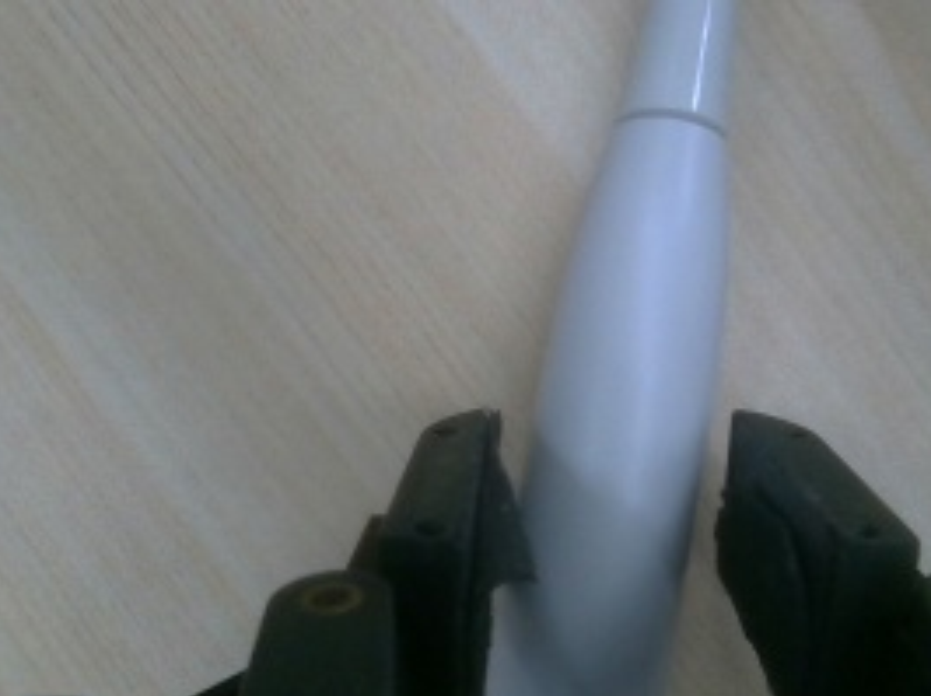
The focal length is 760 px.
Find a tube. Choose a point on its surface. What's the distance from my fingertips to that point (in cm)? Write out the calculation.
Where the fingertips would meet: pixel (601, 463), depth ≈ 11.2 cm
Tube: pixel (582, 655), depth ≈ 8.8 cm
Forward = object depth − fingertip depth = 8.8 − 11.2 = -2.4 cm
Right of the fingertips ≈ -0.4 cm
Down from the fingertips ≈ 2.1 cm
Total distance = √(forward² + right² + down²) = √((-2.4)² + (-0.4)² + 2.1²) = 3.2 cm
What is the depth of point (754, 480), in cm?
8.8
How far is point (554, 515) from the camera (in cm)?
9.0
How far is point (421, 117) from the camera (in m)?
0.12
